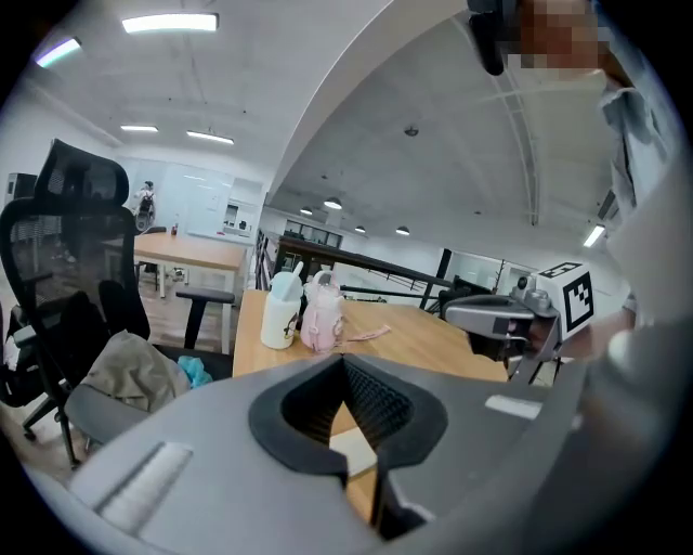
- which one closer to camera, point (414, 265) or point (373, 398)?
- Point (373, 398), by the look of it.
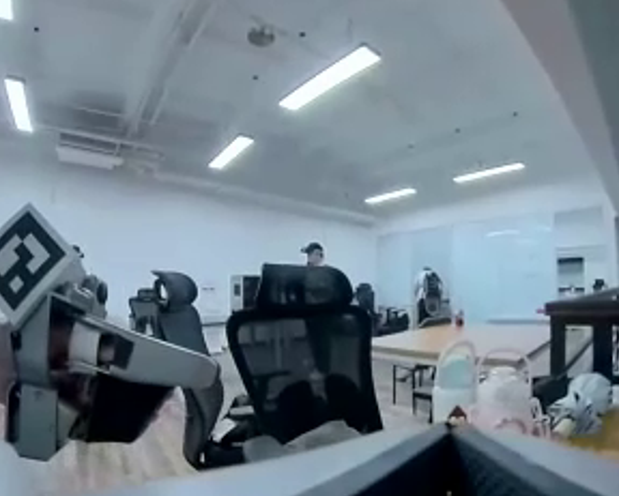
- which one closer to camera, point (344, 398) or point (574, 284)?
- Point (344, 398), by the look of it.
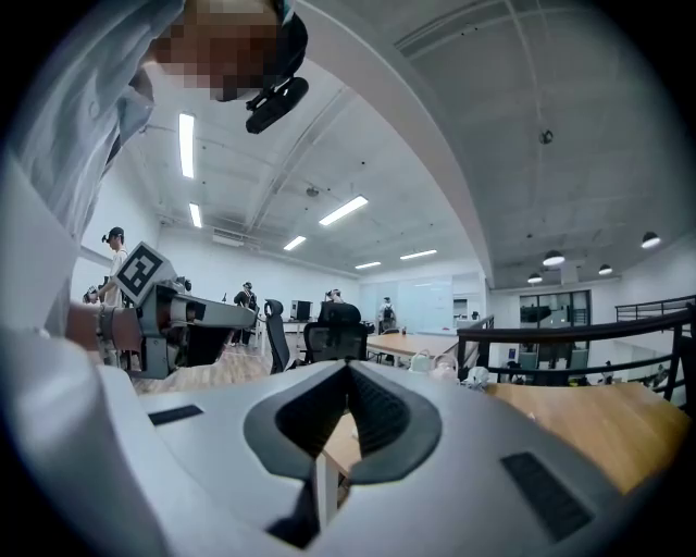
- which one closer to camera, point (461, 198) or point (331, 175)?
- Point (461, 198), by the look of it.
